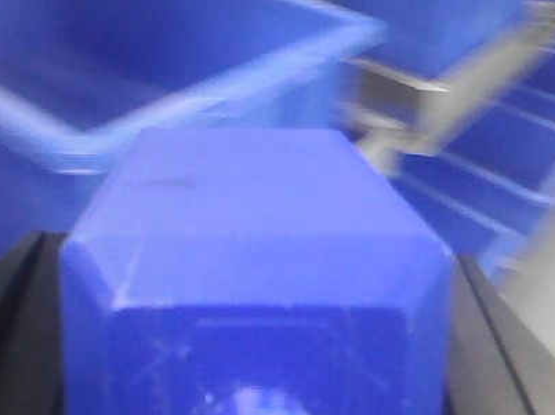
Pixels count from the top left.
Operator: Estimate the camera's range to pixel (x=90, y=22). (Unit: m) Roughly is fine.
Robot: 0.83
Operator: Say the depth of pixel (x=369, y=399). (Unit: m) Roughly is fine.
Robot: 0.08
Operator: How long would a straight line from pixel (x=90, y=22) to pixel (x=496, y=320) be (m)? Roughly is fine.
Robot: 0.82
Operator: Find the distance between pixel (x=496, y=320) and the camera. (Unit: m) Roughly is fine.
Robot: 0.10
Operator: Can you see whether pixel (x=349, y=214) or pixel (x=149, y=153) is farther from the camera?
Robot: pixel (x=149, y=153)
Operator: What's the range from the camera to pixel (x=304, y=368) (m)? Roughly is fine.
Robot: 0.07
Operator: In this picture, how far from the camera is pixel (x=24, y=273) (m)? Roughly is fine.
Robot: 0.10
